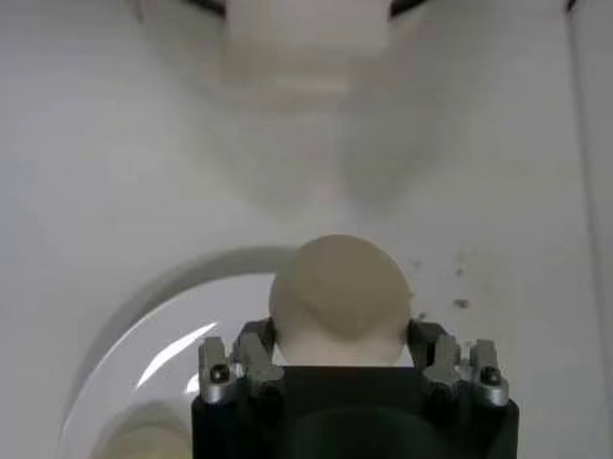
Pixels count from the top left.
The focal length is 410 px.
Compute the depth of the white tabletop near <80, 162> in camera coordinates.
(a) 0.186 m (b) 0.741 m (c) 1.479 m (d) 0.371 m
(d)
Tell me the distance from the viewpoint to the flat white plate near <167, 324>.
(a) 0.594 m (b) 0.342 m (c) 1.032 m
(b)
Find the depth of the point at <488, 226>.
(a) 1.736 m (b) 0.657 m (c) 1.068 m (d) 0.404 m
(d)
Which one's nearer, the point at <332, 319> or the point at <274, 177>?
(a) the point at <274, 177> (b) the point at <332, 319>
(b)
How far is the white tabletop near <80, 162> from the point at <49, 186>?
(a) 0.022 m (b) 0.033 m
(b)
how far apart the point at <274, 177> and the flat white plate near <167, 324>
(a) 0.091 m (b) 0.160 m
(b)
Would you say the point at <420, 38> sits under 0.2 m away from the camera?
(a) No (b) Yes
(a)
